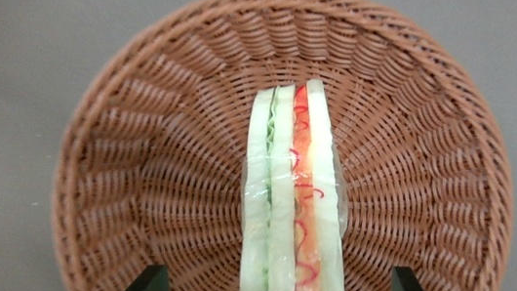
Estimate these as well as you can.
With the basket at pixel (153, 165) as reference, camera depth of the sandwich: closer.
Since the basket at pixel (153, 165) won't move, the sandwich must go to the left in the image to meet it.
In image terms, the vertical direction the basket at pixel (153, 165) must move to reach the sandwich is down.
